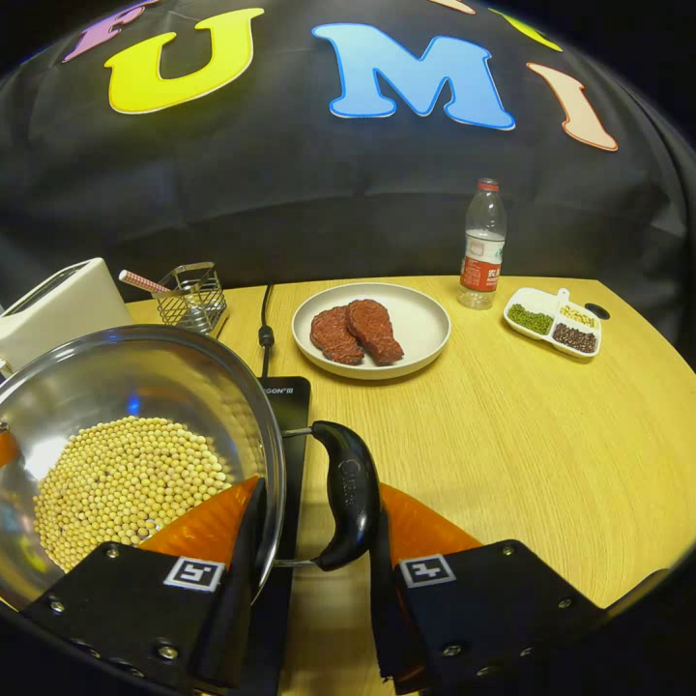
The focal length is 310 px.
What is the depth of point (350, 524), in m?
0.093
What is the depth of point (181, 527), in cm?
8.6
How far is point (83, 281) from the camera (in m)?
0.321
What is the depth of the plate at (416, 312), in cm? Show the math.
True size ~ 20.1 cm
Edge pixels: (292, 331), (449, 331)
Size in the image = 449 - 292 = 157 px
Depth = focal length * true size / size in the image = 310 * 20.1 / 157 = 39.7 cm
